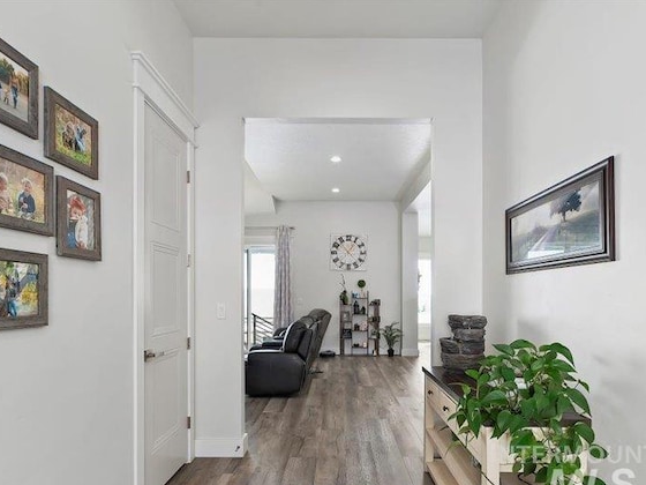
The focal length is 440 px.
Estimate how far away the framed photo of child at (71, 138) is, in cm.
174.6
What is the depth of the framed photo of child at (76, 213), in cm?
178.4
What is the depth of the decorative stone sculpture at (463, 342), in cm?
264.6
